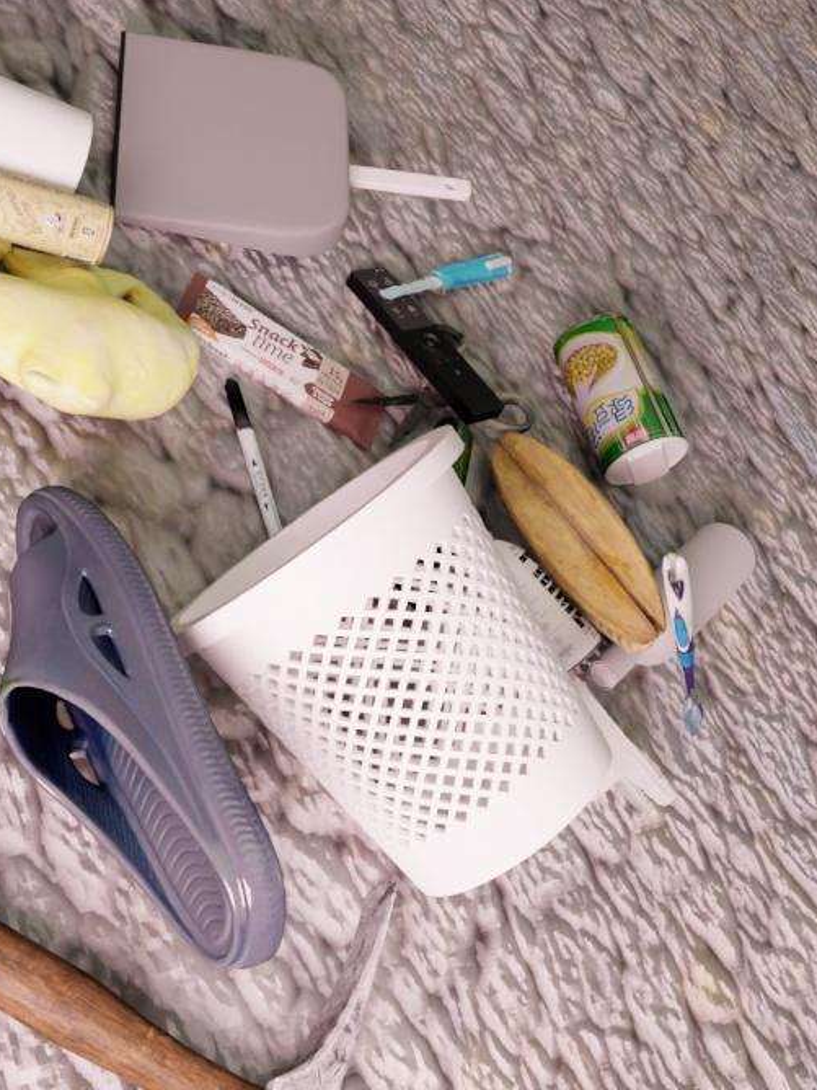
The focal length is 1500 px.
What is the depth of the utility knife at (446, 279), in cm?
113.3
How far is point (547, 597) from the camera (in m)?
0.98
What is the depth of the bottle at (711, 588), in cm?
106.6
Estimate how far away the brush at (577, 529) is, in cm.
102.0
